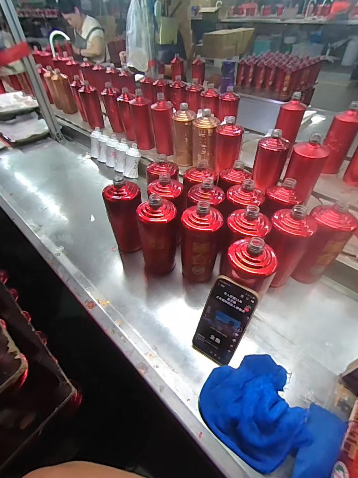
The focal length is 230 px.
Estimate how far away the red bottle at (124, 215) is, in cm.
58.9
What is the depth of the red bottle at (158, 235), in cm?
52.9
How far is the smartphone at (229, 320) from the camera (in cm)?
40.6
